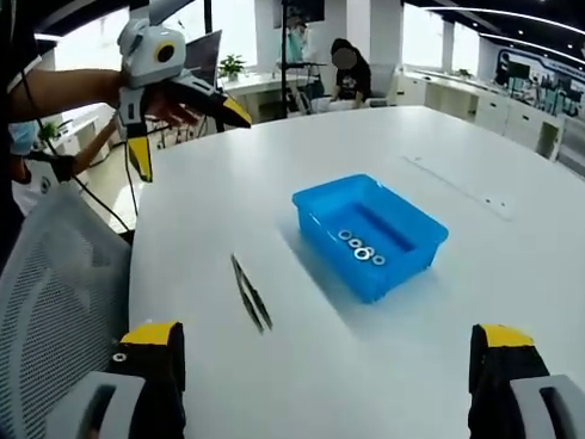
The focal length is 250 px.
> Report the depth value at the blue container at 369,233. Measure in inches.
13.0in
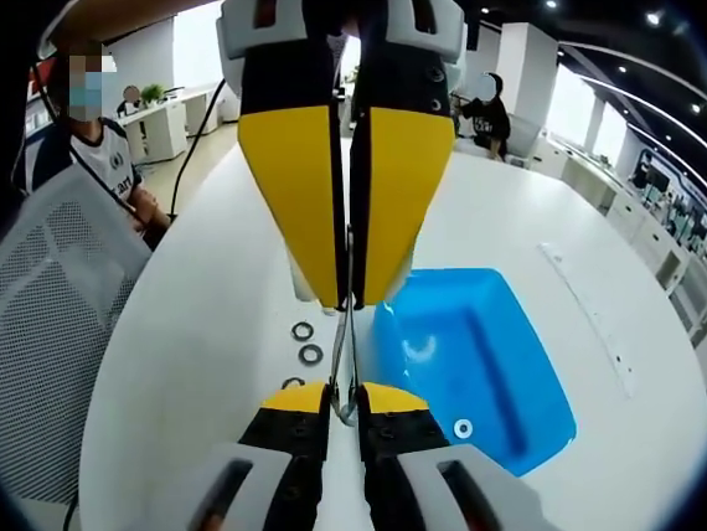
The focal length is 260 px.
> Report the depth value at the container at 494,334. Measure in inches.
8.2in
